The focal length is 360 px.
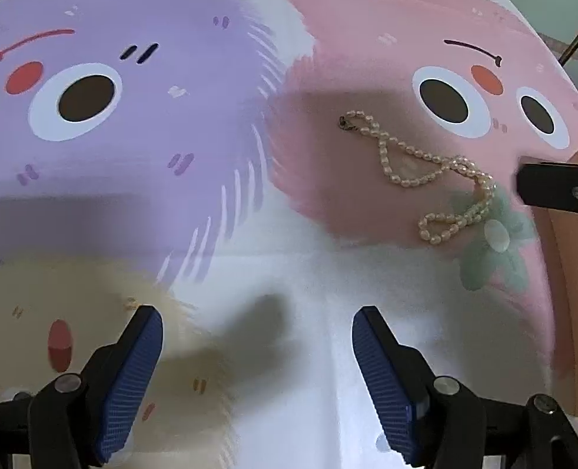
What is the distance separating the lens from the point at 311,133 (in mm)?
201

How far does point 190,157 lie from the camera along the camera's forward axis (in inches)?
7.24

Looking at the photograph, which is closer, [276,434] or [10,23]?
[276,434]

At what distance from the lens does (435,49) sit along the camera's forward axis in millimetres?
255

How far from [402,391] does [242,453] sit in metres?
0.094

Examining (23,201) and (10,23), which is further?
(10,23)

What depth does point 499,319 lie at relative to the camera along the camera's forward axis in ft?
0.580

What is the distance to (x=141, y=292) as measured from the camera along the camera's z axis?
15.5cm

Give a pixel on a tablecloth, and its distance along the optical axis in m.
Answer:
[302,282], 0.169 m

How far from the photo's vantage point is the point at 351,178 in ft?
0.634

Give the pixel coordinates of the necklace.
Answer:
(426, 176)

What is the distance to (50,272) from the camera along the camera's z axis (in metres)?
0.150

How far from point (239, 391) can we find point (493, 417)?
0.350 feet

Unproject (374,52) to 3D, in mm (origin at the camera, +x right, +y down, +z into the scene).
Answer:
(66, -134, 239)

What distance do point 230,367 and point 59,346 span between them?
82mm

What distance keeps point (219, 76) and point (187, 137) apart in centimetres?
5.1

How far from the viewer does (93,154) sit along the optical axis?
17.6 centimetres

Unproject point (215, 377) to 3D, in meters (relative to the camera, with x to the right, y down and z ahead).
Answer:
(-0.031, 0.063, 0.147)
